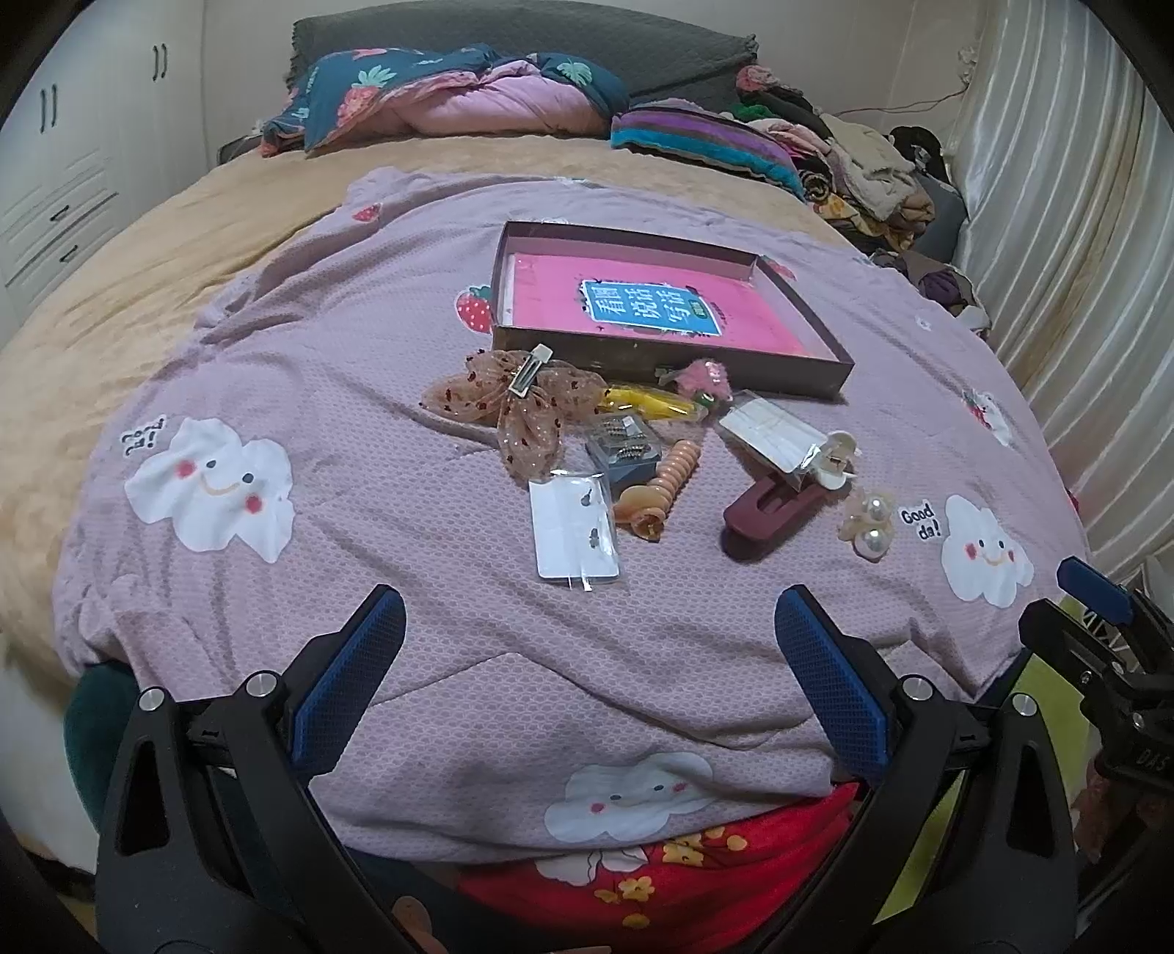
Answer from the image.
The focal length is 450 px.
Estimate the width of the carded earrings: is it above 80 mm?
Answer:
No
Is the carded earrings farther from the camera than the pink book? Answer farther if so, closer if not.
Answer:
Closer
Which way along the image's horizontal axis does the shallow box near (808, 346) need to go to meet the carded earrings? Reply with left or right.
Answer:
Left
